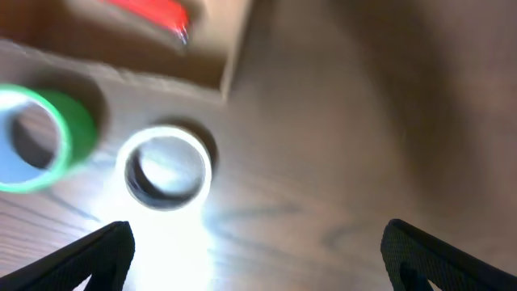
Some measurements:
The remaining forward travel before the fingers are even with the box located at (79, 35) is 7.8 in.
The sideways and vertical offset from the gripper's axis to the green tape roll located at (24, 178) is 8.2 in left and 2.1 in down.
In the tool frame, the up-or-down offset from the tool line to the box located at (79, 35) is 2.5 in up.
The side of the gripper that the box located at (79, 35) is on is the left.
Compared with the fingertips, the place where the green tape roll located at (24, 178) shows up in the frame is higher.
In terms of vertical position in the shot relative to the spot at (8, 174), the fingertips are further down.
